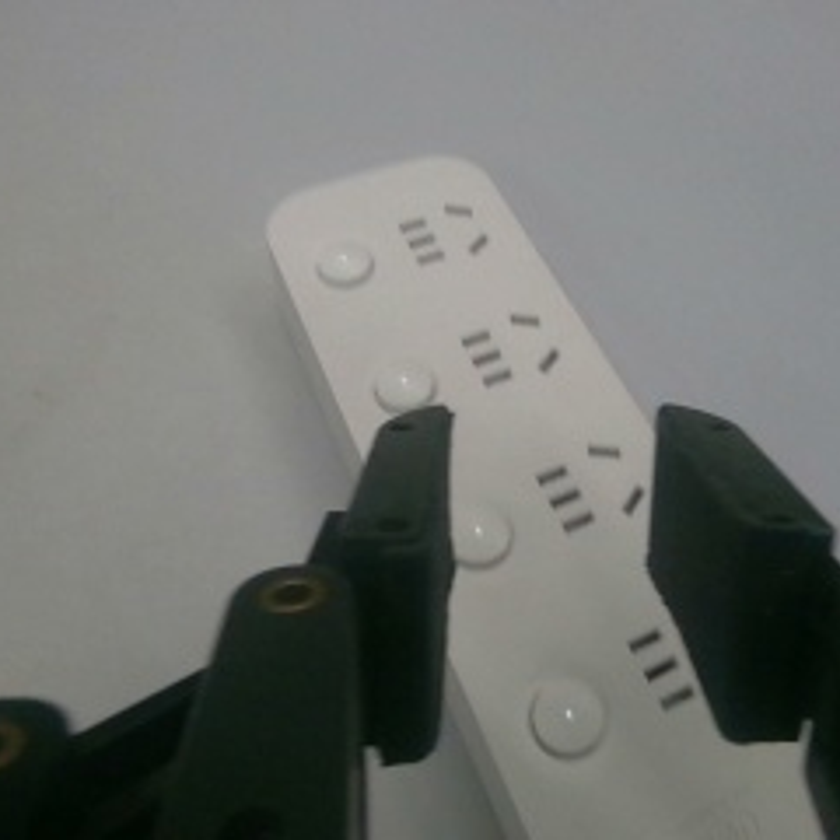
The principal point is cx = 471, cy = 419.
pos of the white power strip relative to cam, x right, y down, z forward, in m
[-0.010, -0.027, 0.196]
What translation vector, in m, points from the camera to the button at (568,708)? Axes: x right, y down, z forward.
[0.019, 0.057, 0.149]
